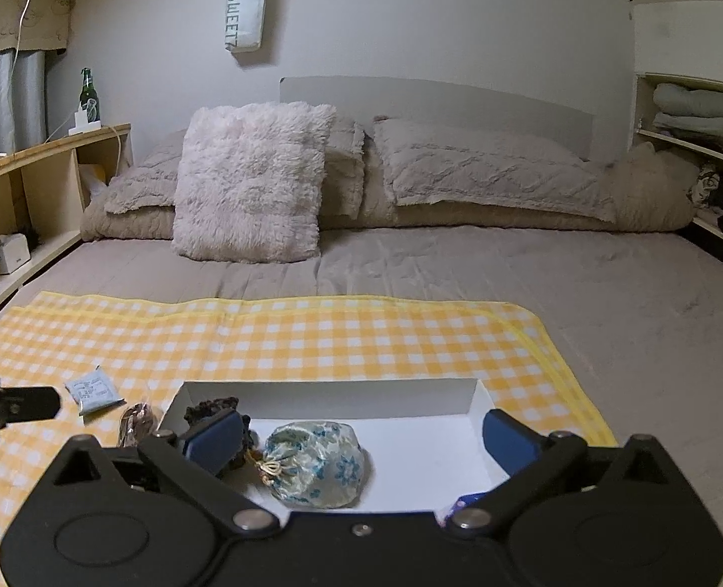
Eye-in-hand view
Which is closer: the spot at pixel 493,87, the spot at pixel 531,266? The spot at pixel 531,266.
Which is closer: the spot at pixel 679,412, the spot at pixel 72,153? The spot at pixel 679,412.
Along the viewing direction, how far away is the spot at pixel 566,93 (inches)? 43.9 inches.
